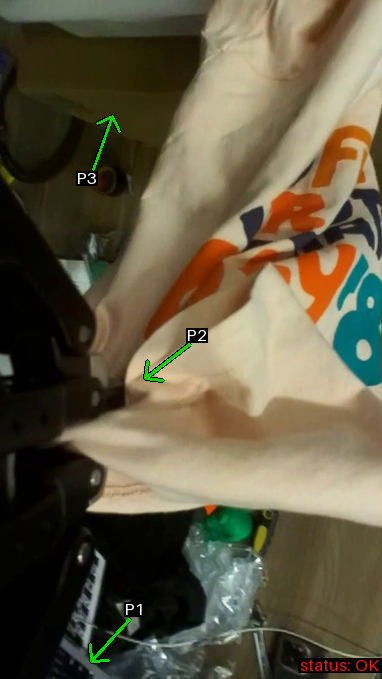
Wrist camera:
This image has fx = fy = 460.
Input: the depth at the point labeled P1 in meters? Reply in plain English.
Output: Depth: 0.736 meters.
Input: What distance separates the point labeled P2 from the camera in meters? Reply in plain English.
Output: Around 0.144 meters.
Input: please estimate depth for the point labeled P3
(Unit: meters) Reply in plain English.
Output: That's 0.541 meters.
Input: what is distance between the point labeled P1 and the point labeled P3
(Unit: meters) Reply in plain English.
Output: Looks like 0.809 meters.
